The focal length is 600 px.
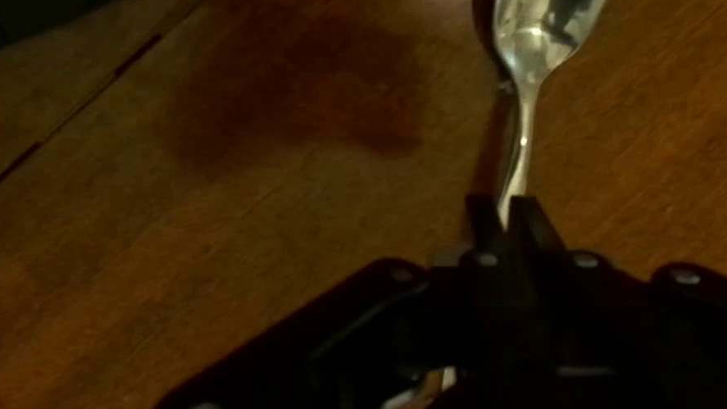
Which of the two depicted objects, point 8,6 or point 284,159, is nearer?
point 8,6

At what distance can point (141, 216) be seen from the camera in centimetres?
20.1

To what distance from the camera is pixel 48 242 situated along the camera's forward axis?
198mm

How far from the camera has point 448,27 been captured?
0.198 meters

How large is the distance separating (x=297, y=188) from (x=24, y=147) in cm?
8.4

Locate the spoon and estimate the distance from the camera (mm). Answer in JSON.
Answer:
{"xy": [534, 56], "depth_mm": 197}

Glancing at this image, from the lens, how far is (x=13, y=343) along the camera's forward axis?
0.209m

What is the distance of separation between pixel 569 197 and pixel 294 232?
107 millimetres

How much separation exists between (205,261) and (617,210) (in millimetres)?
161

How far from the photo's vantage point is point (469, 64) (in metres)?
0.205

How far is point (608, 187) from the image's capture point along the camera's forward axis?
23.5 centimetres

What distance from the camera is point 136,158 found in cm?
19.4

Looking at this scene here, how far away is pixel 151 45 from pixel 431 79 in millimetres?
90

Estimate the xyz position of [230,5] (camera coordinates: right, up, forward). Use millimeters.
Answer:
(-40, 61, 182)

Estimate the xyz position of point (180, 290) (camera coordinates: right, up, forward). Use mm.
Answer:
(-63, -30, 214)

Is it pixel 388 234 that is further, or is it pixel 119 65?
pixel 388 234

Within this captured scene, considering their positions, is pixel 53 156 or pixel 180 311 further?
pixel 180 311

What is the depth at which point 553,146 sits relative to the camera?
224mm
